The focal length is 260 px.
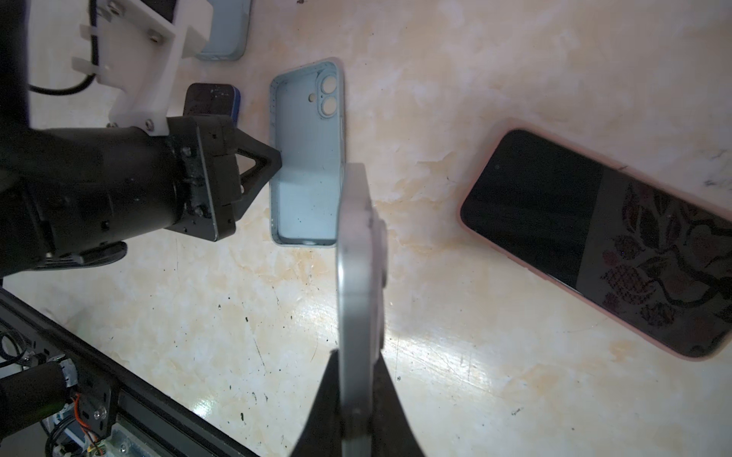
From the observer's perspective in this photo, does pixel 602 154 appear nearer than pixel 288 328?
Yes

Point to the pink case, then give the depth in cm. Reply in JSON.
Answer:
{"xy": [463, 213], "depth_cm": 17.9}

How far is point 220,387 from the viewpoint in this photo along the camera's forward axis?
26.9 cm

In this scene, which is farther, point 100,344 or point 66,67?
point 66,67

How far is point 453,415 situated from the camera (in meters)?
0.19

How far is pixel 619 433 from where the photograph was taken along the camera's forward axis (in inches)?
6.16

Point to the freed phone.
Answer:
(357, 237)

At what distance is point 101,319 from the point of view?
1.126 feet

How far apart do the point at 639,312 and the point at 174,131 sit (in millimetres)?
280

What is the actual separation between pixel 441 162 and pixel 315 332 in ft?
0.57

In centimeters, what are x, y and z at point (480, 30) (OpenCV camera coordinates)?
(9.1, -12.7, 18.7)

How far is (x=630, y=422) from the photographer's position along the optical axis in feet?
0.51

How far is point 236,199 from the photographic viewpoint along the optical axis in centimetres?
15.6

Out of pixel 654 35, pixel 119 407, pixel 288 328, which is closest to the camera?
pixel 654 35

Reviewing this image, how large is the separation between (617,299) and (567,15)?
17.1cm

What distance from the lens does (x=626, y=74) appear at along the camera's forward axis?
0.16 meters

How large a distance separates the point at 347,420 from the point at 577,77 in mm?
222

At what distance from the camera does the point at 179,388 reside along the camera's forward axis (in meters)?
0.29

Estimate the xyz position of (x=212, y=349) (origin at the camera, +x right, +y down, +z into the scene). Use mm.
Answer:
(-151, 132, 273)
